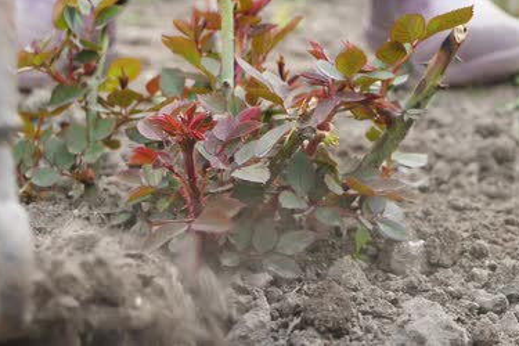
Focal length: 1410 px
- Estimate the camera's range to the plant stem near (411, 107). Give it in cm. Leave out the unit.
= 123.3
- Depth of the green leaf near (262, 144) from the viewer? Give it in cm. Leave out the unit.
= 115.4
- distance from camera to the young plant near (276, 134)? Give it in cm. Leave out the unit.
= 115.6
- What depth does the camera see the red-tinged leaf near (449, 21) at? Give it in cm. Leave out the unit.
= 115.9
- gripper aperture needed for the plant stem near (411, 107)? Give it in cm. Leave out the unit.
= 1.4
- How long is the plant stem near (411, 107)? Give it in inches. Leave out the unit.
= 6.3
